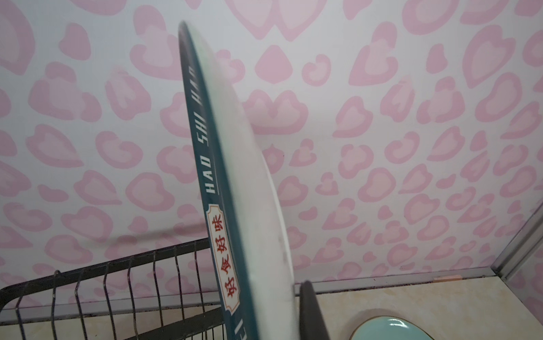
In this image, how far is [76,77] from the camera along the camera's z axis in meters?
0.292

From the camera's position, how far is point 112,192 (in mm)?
378

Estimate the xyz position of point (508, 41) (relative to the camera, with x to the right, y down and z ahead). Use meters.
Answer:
(0.329, -0.166, 0.291)

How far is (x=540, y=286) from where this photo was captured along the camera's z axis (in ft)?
1.601

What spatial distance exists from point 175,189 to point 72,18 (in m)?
0.228

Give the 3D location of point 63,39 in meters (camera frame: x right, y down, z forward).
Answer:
(-0.234, -0.137, 0.272)

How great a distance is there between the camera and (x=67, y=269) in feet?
1.495

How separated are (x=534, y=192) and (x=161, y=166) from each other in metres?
0.722

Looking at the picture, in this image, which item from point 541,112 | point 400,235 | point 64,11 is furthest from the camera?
point 400,235

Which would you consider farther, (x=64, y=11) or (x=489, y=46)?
(x=489, y=46)

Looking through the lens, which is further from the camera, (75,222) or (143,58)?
(75,222)

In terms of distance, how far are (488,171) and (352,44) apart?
36.0 centimetres

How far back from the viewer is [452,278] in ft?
1.744

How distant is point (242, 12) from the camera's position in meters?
0.268

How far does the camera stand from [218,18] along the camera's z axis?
270 millimetres

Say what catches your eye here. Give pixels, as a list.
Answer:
- navy lettered-rim plate (242, 172)

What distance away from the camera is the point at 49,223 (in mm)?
399

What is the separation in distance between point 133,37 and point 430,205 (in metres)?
0.551
